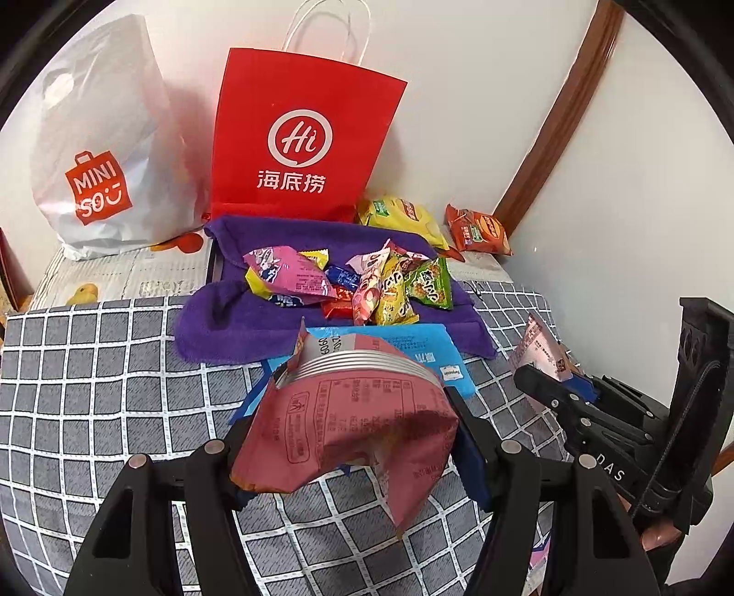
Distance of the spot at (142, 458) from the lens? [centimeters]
About 5.9 cm from the camera.

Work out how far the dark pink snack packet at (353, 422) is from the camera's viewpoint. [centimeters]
Depth: 7.9 cm.

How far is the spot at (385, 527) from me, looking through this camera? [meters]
The depth is 0.186 m.

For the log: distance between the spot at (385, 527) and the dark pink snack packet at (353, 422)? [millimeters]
Straight line: 180 mm.

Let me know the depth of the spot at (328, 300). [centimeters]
Roughly 29.0 cm from the viewpoint.

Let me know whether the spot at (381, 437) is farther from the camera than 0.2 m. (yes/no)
No.

